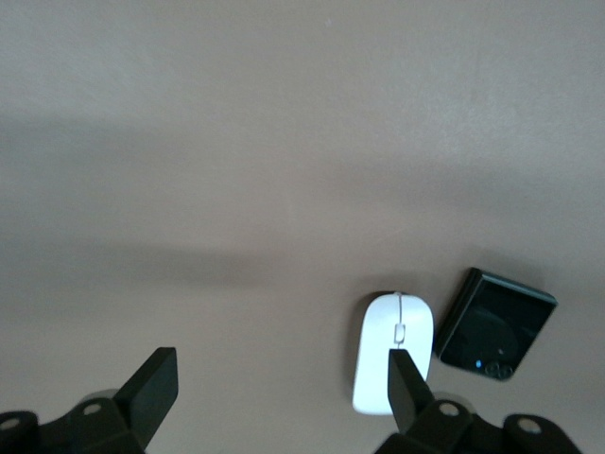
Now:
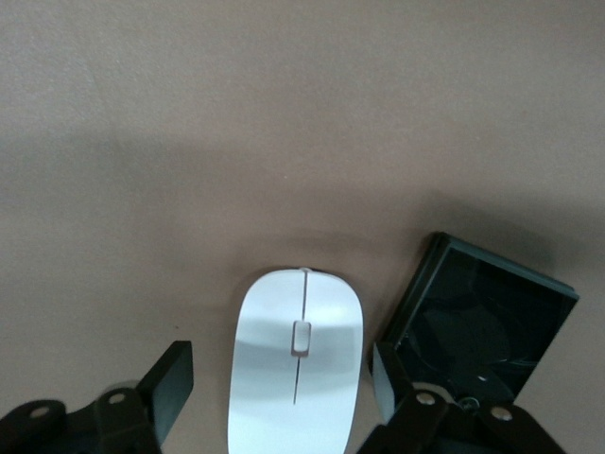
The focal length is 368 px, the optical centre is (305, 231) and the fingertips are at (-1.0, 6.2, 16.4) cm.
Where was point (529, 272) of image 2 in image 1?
[528, 290]
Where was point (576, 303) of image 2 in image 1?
[555, 307]
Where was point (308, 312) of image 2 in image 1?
[403, 319]
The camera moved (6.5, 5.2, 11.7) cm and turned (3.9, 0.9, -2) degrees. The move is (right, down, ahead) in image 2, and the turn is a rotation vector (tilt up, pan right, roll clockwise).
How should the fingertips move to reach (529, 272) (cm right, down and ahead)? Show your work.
In image 1: (528, 290)
Lens distortion: small
With the camera's turn undone = (528, 290) rotated by (-3.9, -0.9, 2) degrees = (521, 323)
Shift in y = 323 - 272 = 51 px
Pixels from centre = 323 - 231 = 92 px
Depth = (focal length * move down - pixels from centre * move ahead) / shift = (368 * 5.2 - 92 * 11.7) / 51 = (1913.6 - 1076.4) / 51 = 837.2 / 51 = 16.4 cm
Right of the camera ≈ 10.2 cm
Down from the camera ≈ 1.9 cm
From the fingertips = (right, down, depth) - fingertips = (10.2, 1.9, 16.4) - (-1.0, 6.2, 16.4) = (11.2, -4.3, 0.0) cm
Between the fingers? no
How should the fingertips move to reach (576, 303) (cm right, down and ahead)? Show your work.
In image 1: (555, 307)
Lens distortion: small
With the camera's turn undone = (555, 307) rotated by (-3.9, -0.9, 2) degrees = (548, 341)
Shift in y = 341 - 303 = 38 px
Pixels from centre = 341 - 231 = 110 px
Depth = (focal length * move down - pixels from centre * move ahead) / shift = (368 * 5.2 - 110 * 11.7) / 38 = (1913.6 - 1287) / 38 = 626.6 / 38 = 16.5 cm
Right of the camera ≈ 12.3 cm
Down from the camera ≈ 3.2 cm
From the fingertips = (right, down, depth) - fingertips = (12.3, 3.2, 16.5) - (-1.0, 6.2, 16.4) = (13.3, -3.0, 0.1) cm
Between the fingers? no
